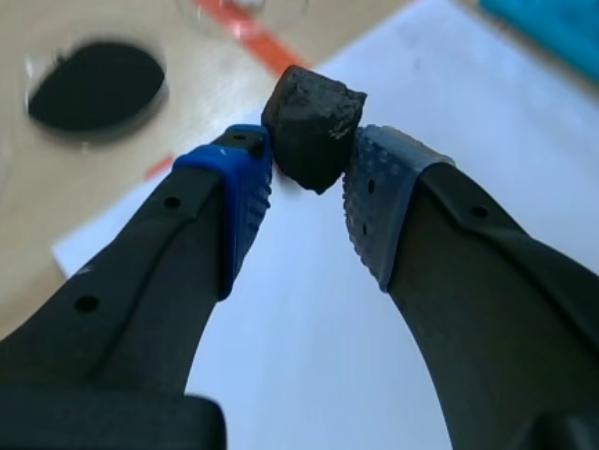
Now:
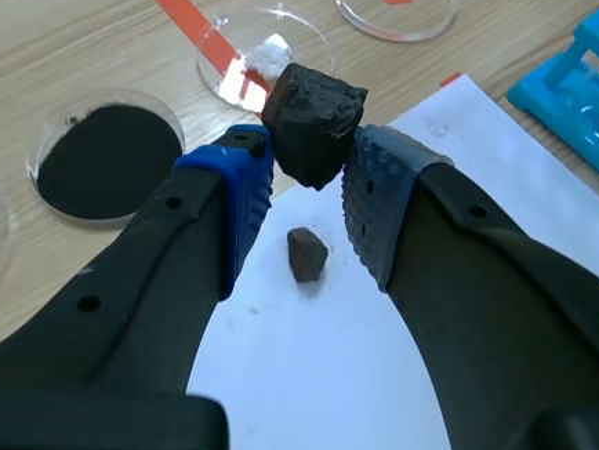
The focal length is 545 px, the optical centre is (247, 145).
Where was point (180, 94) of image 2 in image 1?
[160, 27]
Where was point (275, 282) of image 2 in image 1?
hidden
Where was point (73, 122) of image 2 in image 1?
[59, 59]
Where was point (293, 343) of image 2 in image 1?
[279, 234]
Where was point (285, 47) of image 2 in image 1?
out of view
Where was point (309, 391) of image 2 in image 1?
[296, 275]
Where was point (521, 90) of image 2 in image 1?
out of view
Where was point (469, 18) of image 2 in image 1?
out of view
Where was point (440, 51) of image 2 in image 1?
out of view
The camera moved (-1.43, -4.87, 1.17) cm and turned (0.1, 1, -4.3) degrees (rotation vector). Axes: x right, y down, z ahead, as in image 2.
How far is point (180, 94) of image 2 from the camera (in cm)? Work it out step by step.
In image 1: (160, 27)
Lens distortion: small
Without the rotation = (160, 27) rotated by (-0.1, -1, 4.3) degrees = (159, 21)
Parallax in y = 21 - 94 = -73 px
Pixels from centre = 21 - 145 = -124 px
Depth = (focal length * move down - pixels from centre * move ahead) / parallax = (545 * (-4.87) - (-124) * 1.17) / (-73) = (-2654.15 - (-145.08)) / (-73) = -2509.07 / (-73) = 34.4 cm
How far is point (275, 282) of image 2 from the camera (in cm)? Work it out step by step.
In image 1: hidden, so can't triangulate
Estimated depth: about 27.6 cm
